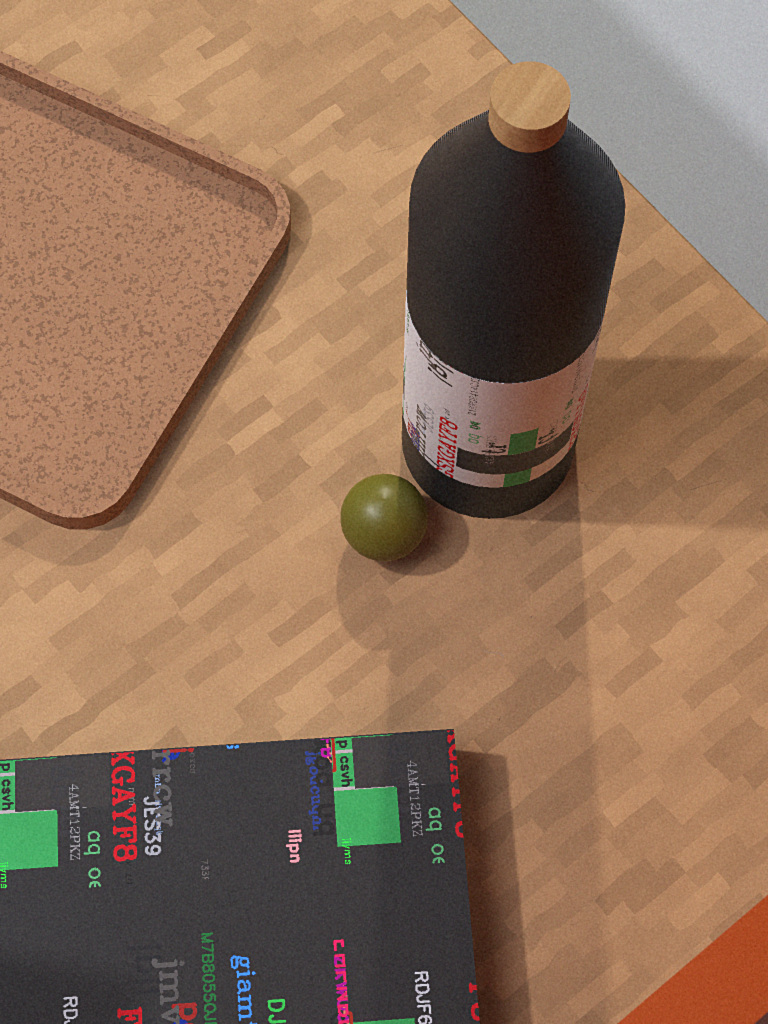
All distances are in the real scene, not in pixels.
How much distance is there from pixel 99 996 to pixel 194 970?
1.69 inches

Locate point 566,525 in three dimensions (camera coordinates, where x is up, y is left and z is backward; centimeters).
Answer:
(-0.7, -9.1, -107.4)

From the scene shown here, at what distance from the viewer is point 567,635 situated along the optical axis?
3.452 feet

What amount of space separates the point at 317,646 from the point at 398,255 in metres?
0.220

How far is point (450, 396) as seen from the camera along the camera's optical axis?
96.1cm

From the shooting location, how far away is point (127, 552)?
1067mm

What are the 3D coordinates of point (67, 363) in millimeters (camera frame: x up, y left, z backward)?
(76, 162, -1103)

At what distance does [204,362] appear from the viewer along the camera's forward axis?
1.090m

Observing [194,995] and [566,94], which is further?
[194,995]

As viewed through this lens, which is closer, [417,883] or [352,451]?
[417,883]

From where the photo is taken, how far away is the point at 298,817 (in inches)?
38.63

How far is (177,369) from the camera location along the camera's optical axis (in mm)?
1102

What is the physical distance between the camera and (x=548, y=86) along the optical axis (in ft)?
2.644

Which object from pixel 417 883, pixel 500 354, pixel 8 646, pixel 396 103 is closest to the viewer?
pixel 500 354

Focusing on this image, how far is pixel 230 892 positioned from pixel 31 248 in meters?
0.367

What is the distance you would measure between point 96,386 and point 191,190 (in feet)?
0.405

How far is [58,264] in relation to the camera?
112.5cm
